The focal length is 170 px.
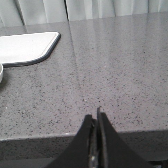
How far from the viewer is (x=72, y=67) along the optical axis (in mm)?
349

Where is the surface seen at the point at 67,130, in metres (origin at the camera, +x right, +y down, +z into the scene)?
(-0.019, 0.055, 0.205)

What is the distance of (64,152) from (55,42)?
442mm

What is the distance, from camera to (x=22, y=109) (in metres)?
0.251

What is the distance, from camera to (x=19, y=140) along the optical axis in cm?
20.5

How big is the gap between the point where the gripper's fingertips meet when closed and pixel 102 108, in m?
0.115

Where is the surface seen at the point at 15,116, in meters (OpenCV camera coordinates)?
(-0.092, 0.043, 0.241)

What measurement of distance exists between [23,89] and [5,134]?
3.88 inches

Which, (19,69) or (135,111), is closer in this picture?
(135,111)

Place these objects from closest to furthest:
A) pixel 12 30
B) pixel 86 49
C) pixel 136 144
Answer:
1. pixel 136 144
2. pixel 86 49
3. pixel 12 30

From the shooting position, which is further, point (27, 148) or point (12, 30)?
point (12, 30)

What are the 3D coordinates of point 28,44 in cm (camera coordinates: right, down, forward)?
(-15.3, -11.0, 48.9)

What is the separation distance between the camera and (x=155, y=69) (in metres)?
0.300

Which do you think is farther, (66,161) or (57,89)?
(57,89)

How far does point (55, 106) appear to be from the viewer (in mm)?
247

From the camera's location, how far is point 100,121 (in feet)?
0.325

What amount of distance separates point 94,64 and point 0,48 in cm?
29.1

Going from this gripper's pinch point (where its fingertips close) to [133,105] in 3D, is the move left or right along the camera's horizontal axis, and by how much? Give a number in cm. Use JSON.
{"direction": "right", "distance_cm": 5.7}

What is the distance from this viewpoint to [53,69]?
13.85 inches

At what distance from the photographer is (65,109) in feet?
0.783

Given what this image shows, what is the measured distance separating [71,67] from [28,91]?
9.9 cm

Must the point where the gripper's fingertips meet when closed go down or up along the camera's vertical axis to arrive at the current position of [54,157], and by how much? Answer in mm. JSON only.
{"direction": "down", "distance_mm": 61}

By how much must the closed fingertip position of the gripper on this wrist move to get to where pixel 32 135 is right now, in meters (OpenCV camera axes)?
(-0.069, 0.031, 0.088)

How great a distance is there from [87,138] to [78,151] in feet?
0.039

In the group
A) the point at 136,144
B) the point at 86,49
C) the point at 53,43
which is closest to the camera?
the point at 136,144

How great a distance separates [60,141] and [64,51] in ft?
0.892

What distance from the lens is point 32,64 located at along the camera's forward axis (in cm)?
38.3
